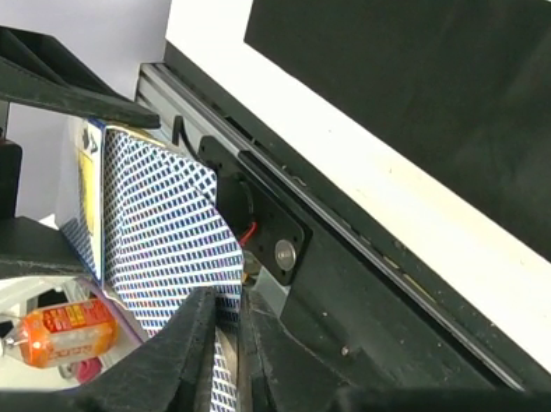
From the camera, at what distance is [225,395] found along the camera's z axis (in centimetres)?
13.9

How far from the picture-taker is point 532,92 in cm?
33.7

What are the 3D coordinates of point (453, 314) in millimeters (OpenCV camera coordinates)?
(127, 78, 398)

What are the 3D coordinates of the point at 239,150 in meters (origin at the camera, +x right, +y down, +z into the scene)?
(-0.039, -0.059, 0.588)

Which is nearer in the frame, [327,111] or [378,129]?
[378,129]

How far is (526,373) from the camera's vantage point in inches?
14.13

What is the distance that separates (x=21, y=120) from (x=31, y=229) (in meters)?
0.497

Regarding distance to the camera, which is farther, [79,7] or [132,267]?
[79,7]

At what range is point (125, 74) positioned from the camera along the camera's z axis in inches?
29.22

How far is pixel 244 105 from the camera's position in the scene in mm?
575

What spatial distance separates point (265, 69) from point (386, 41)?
15.4cm

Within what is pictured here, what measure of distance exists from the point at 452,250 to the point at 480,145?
75 mm

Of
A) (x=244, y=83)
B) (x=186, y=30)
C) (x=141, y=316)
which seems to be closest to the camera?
(x=141, y=316)

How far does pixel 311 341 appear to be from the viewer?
51.9cm

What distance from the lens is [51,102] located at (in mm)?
211

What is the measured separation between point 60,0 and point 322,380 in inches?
26.45

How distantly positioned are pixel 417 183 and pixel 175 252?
0.284m

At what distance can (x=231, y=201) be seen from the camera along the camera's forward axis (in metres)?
0.551

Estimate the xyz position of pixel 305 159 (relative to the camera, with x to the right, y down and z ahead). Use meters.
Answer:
(0.027, -0.042, 0.509)

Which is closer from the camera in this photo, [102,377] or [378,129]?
[102,377]

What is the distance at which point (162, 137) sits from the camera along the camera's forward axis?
72.0 cm

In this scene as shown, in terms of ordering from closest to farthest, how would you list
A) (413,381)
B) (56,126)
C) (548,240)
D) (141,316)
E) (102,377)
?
(102,377) → (141,316) → (548,240) → (413,381) → (56,126)

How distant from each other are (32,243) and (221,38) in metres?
0.405
